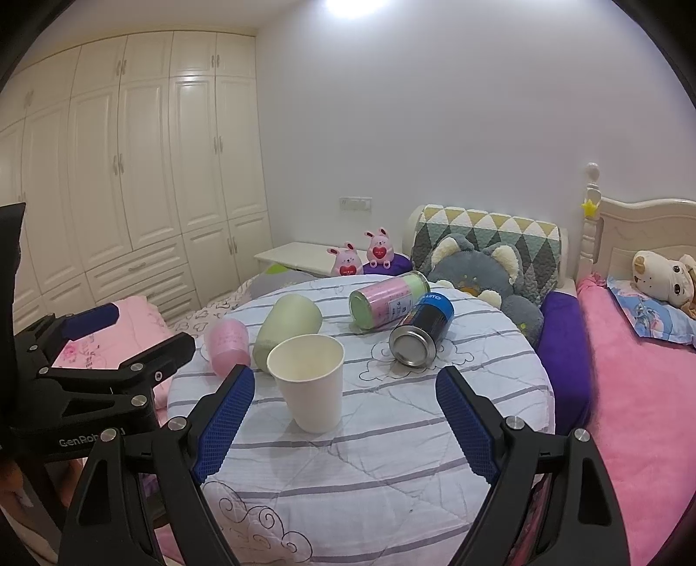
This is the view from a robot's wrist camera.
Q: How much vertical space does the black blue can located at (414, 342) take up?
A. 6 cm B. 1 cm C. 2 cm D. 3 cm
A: A
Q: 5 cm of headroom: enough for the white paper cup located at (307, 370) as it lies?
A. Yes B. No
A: B
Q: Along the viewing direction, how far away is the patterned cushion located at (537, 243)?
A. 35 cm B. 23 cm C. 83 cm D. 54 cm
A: C
